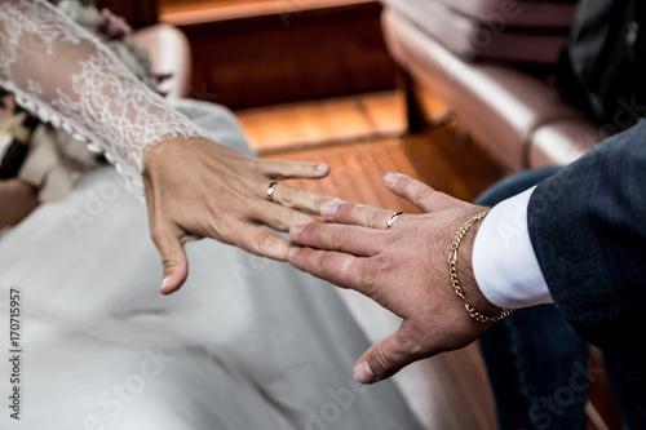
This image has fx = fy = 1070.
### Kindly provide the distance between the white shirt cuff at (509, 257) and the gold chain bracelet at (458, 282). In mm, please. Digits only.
47

